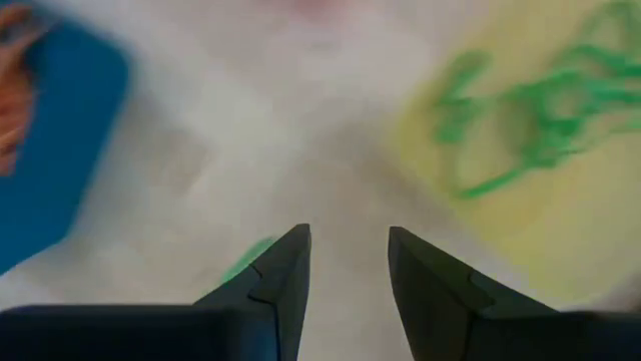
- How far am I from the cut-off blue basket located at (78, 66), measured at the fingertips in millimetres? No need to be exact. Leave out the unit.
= 239
